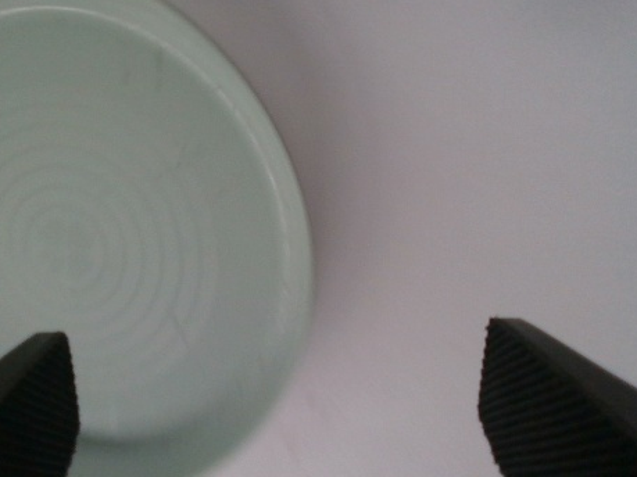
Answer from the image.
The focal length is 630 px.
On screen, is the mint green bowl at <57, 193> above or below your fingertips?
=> above
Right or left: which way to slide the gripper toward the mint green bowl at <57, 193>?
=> left
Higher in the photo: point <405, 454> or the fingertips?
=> the fingertips
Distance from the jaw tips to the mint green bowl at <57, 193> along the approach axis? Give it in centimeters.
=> 10.0 centimeters
